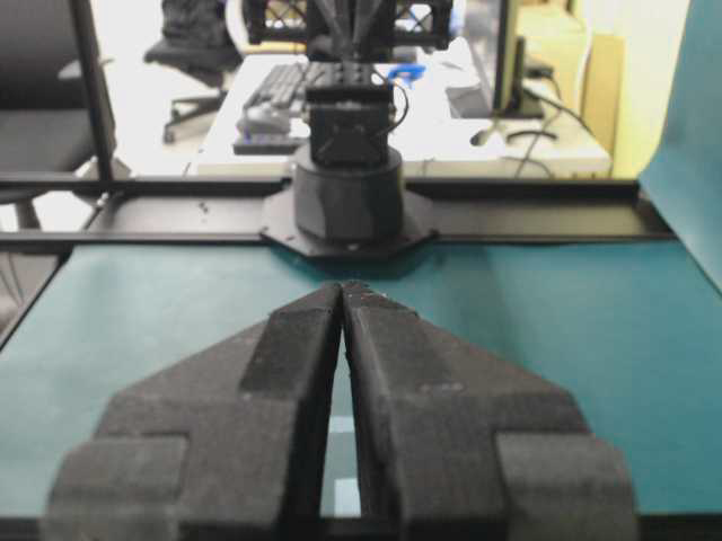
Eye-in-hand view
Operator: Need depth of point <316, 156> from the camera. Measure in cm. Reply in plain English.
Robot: Point <316, 156> is at a depth of 70.8 cm.
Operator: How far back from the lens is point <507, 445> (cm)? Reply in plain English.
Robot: Seen from the camera, point <507, 445> lies at a depth of 7.9 cm.
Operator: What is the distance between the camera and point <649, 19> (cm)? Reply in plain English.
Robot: The distance from the camera to point <649, 19> is 153.7 cm.
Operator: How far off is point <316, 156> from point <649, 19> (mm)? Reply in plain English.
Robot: Point <649, 19> and point <316, 156> are 1139 mm apart.
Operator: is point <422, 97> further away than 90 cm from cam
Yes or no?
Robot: Yes
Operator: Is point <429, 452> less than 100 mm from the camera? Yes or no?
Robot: Yes
